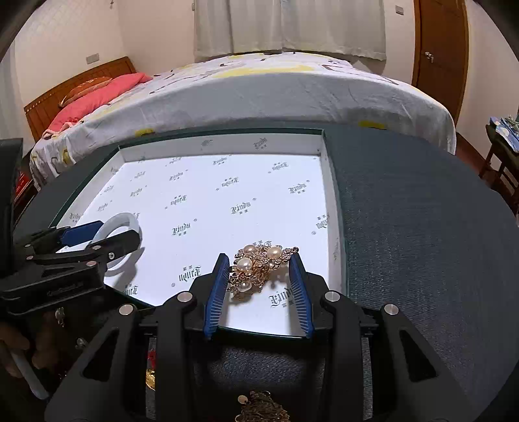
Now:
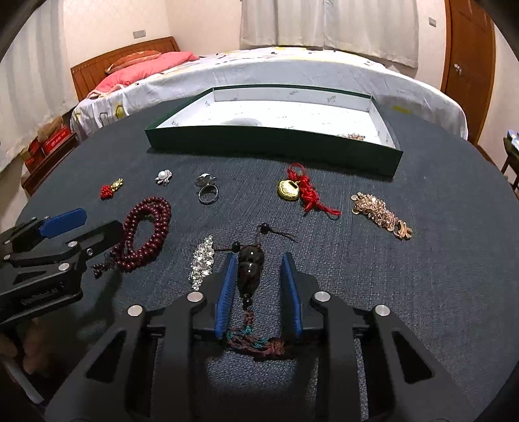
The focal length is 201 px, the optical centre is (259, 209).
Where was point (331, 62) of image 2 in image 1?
[277, 74]
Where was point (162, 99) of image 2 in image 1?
[98, 144]
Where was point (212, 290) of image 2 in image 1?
on the gripper
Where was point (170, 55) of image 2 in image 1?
[121, 80]
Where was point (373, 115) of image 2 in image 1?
[325, 168]
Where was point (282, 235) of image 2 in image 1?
out of view
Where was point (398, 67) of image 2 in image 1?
[365, 62]
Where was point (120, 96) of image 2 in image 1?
[64, 140]
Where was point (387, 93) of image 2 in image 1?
[352, 105]
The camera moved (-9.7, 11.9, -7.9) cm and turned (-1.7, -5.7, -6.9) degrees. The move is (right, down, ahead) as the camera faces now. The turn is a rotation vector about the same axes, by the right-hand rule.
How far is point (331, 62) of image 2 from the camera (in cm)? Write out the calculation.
Match in image 1: (277, 74)
Lens distortion: too large to triangulate
Depth by eye ≈ 41.4 cm
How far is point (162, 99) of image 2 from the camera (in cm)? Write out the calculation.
Match in image 1: (98, 144)
Lens distortion: too large to triangulate
Depth by eye ≈ 61.8 cm
